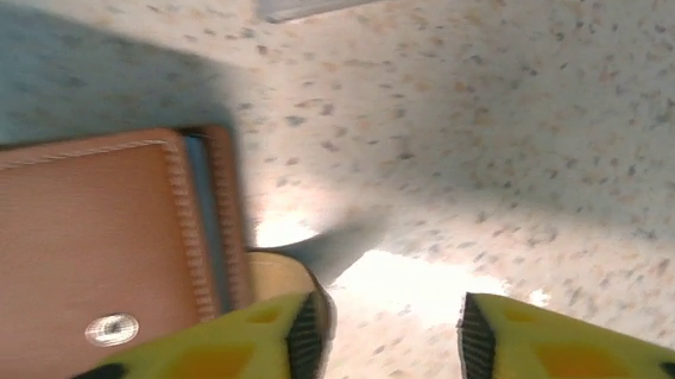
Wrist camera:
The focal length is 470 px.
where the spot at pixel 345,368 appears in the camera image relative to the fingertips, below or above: below
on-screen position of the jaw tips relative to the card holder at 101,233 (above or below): below
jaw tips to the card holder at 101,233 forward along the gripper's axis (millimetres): 30
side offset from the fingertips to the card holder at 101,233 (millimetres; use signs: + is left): +75
